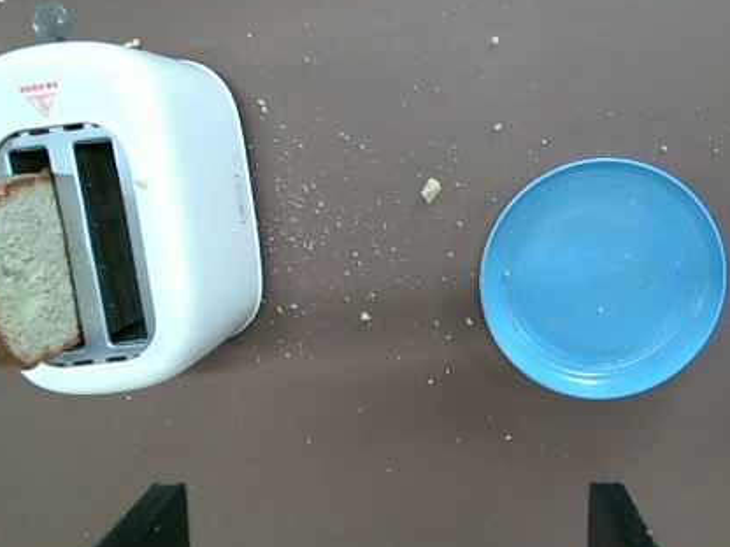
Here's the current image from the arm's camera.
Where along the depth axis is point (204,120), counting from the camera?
0.487 m
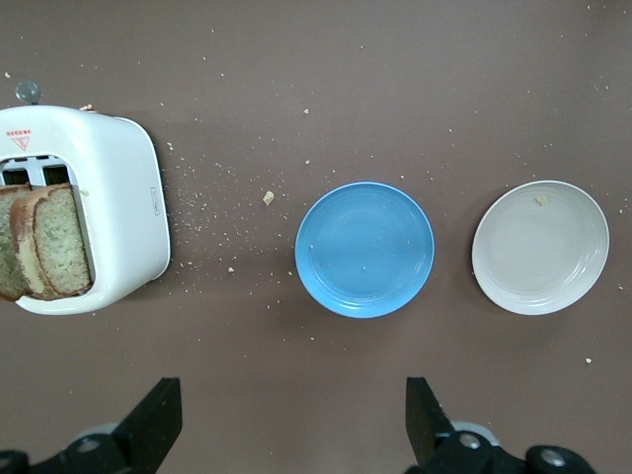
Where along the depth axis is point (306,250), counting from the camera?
0.553 m
